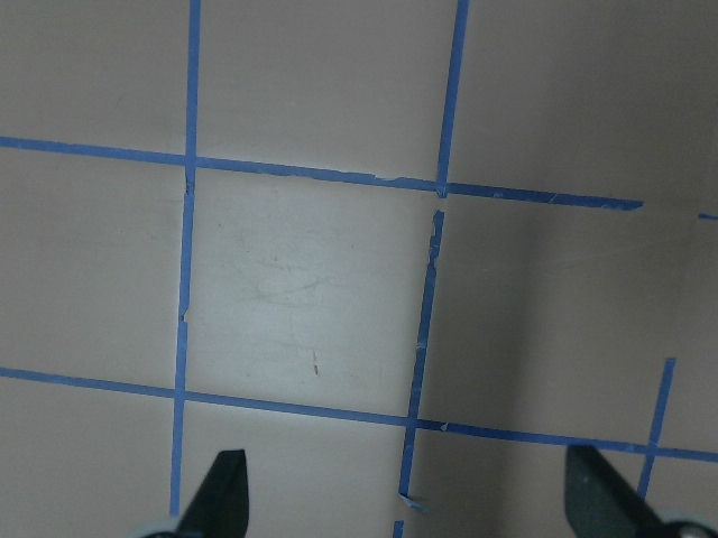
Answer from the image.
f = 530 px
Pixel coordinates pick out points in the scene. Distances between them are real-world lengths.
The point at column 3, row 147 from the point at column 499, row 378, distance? 20.6 in
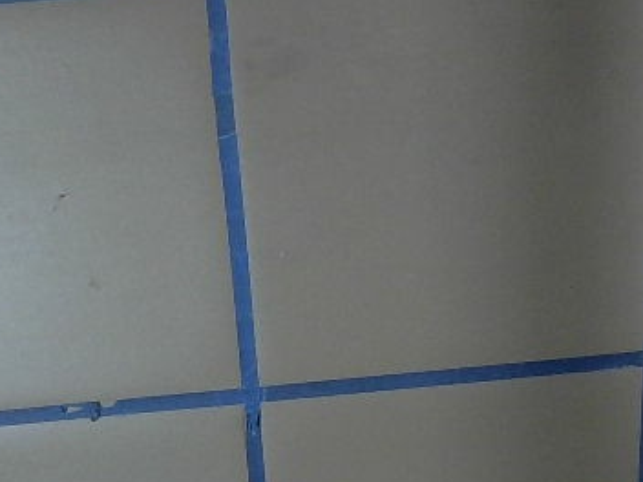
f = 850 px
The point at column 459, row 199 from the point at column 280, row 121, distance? 4.3 in
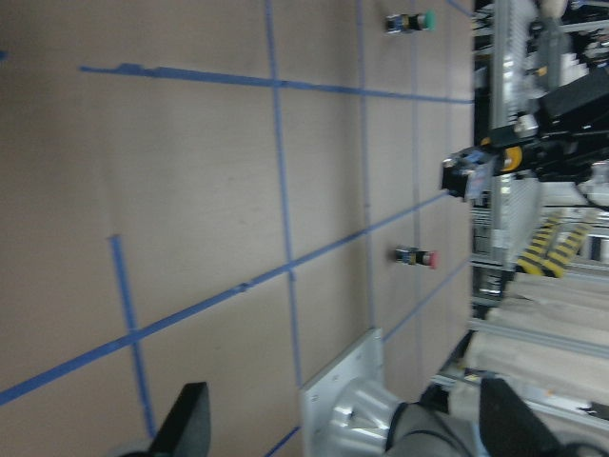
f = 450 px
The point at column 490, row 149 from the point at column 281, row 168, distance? 10.3 in
